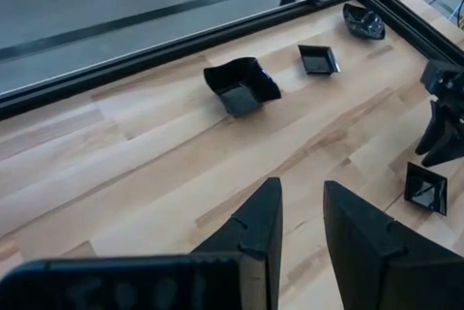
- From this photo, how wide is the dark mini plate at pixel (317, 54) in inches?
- about 2 in
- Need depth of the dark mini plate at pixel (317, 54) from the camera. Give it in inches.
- about 21 in
